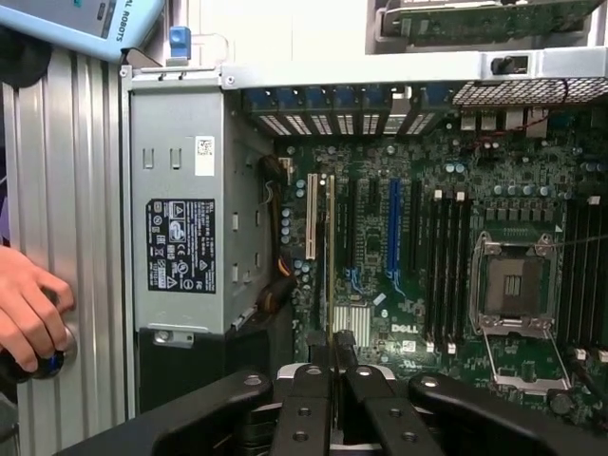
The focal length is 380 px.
Q1. Is the teach pendant seen at (x=76, y=25) in excess of 900 mm from the lens?
a: Yes
b: No
A1. b

Q2. Can you tell how far point (x=604, y=133) is from the camera?
a: 340 mm
b: 161 mm
c: 76 mm
A2. a

Q3. Any idea how far point (x=285, y=16) is from the teach pendant seen at (x=76, y=25)?
a: 223 mm
b: 140 mm
c: 564 mm
d: 355 mm
A3. a

Q4. distance from point (x=604, y=133) to point (x=305, y=227)?
a: 69 mm
b: 142 mm
c: 291 mm
A4. c

Q5. how far is it point (x=433, y=67) to point (x=491, y=259)
a: 735 mm
b: 398 mm
c: 216 mm
d: 117 mm
A5. c

